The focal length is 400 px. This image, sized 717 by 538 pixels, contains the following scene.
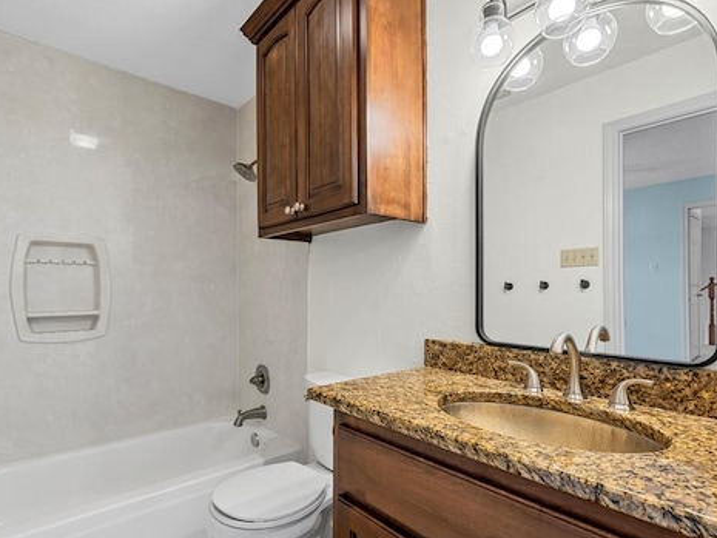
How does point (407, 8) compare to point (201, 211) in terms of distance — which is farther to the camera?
point (201, 211)

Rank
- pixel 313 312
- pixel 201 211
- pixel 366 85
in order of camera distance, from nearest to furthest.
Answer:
pixel 366 85 < pixel 313 312 < pixel 201 211

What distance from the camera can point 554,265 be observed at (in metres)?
1.15

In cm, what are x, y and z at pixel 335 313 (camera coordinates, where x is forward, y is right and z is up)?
(184, -11, -21)

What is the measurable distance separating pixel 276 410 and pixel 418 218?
1.46 metres

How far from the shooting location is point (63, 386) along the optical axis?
1.95 m

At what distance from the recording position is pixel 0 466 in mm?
1750

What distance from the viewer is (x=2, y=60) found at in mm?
1861

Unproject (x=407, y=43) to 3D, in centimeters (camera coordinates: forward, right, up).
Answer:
(141, 16, 75)

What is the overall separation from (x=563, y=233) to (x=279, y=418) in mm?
1751

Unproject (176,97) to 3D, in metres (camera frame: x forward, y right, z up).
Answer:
(2.43, -1.12, 1.04)

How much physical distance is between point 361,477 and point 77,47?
7.97ft

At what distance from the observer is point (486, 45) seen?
119 cm

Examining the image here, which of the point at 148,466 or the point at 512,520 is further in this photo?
the point at 148,466

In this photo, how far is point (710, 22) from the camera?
95cm

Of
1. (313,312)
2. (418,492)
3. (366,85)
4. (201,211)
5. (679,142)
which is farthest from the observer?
(201,211)

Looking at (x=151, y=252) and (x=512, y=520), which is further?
(x=151, y=252)

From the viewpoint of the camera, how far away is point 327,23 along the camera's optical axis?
53.9 inches

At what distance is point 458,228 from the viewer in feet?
4.47

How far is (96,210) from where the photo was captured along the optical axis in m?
2.10

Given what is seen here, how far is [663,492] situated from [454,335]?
2.71 feet

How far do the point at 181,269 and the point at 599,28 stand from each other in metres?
2.24

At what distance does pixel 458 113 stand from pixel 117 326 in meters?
2.02
